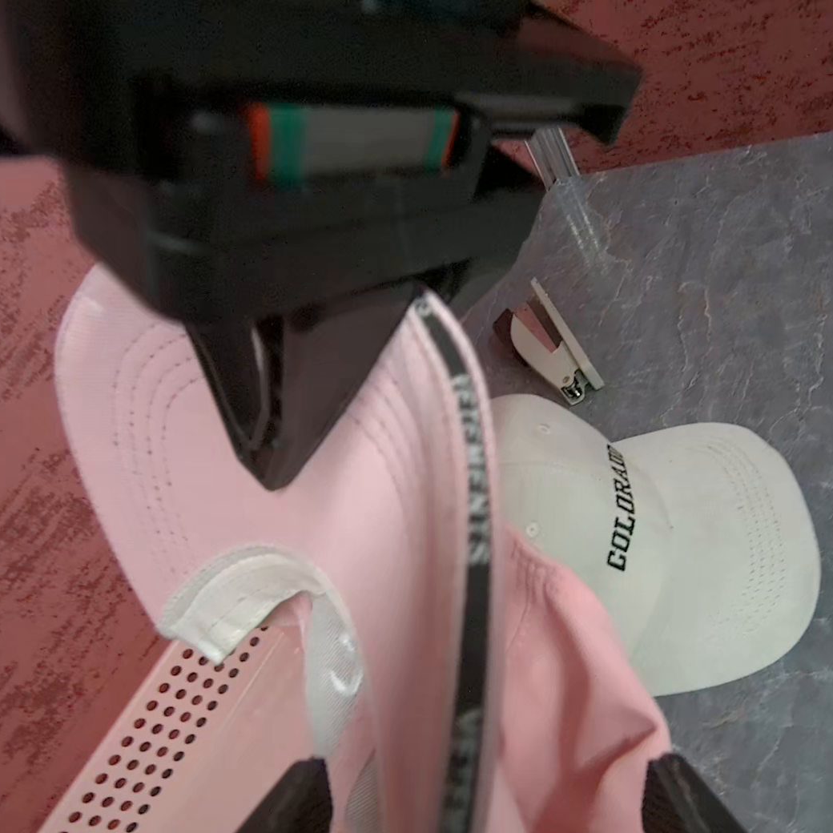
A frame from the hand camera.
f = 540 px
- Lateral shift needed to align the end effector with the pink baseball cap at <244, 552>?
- 7.3 centimeters to the left
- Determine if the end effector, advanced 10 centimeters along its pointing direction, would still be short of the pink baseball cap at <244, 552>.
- nope
